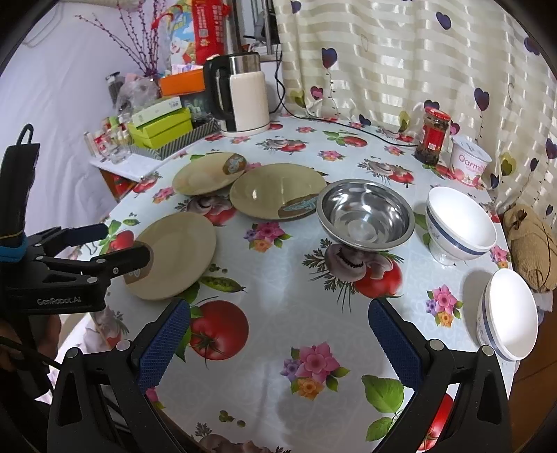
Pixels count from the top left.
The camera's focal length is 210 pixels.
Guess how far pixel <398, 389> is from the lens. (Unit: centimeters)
13.8 cm.
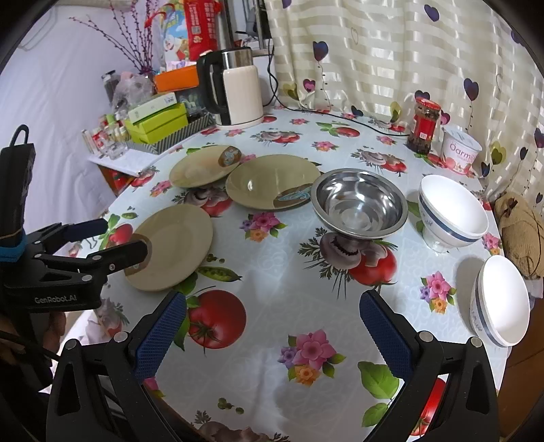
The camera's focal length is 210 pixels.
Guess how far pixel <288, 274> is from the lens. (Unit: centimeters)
22.7 cm.
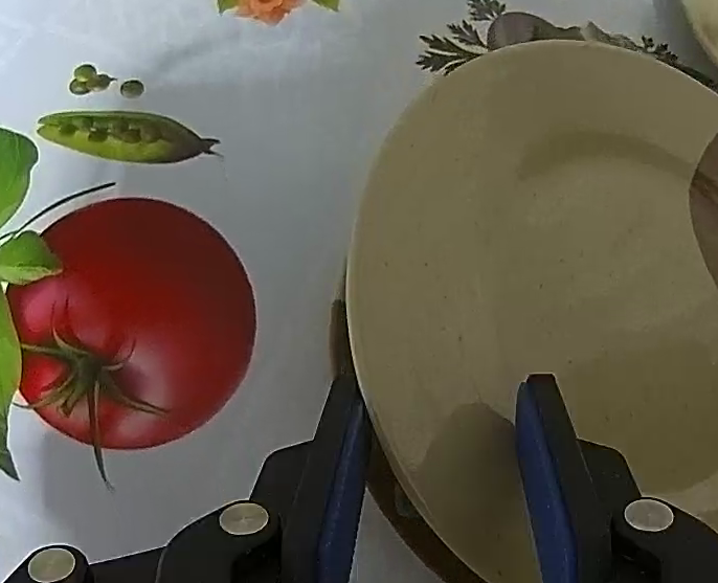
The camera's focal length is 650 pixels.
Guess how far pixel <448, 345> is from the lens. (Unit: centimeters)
13.0 cm.
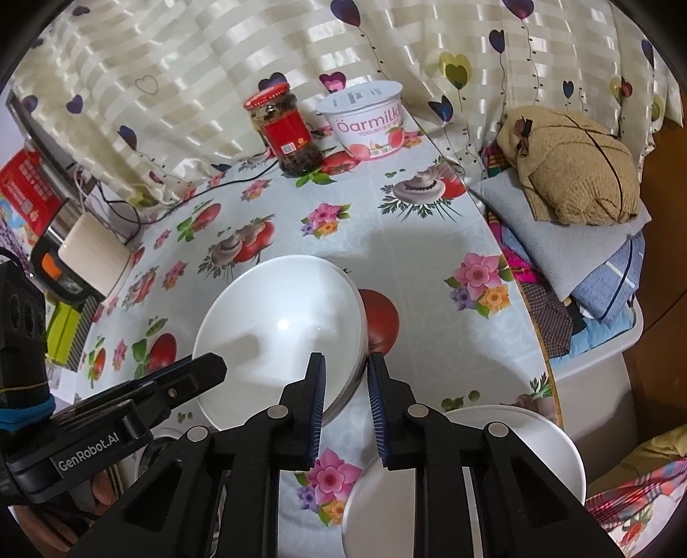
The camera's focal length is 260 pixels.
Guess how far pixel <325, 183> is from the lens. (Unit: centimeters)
31.8 cm.
